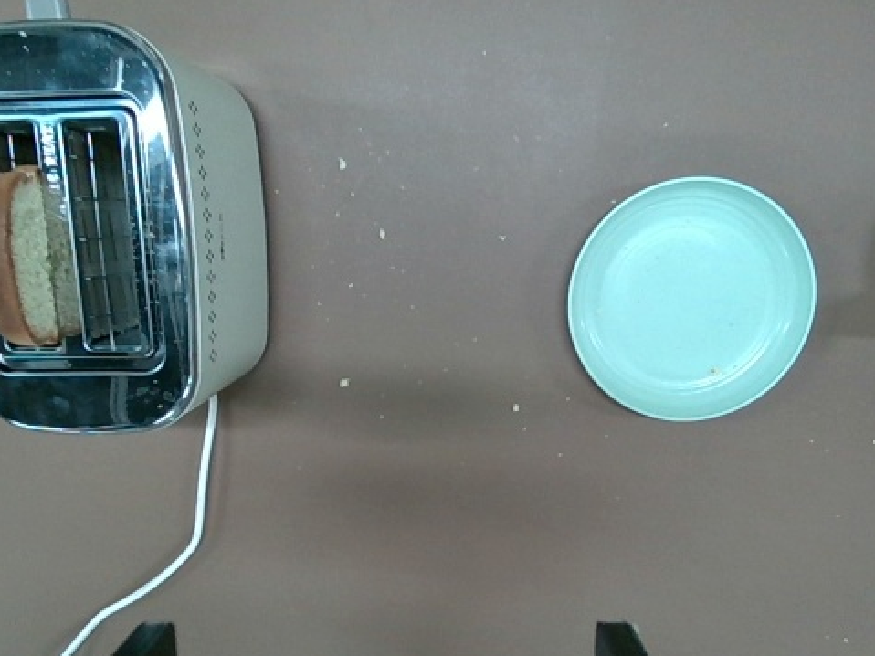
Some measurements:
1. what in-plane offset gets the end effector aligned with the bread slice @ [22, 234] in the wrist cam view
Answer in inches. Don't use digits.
left by nine inches / up by five inches
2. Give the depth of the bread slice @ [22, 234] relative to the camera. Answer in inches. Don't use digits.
sixteen inches
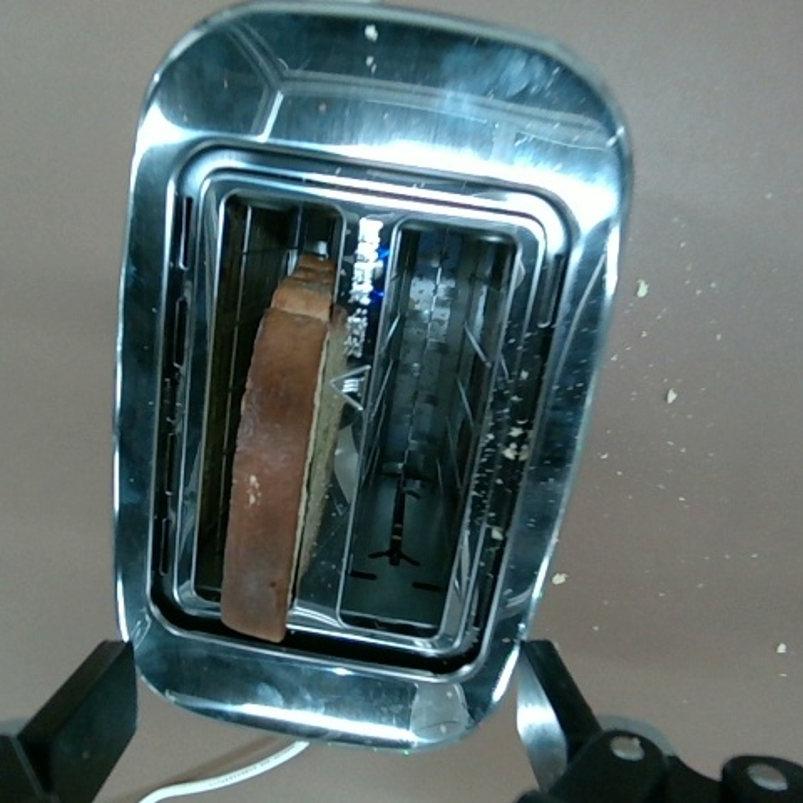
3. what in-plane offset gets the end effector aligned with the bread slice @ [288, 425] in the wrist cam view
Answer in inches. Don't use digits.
left by zero inches / up by two inches
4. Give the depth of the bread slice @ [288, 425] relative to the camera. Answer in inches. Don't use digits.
six inches
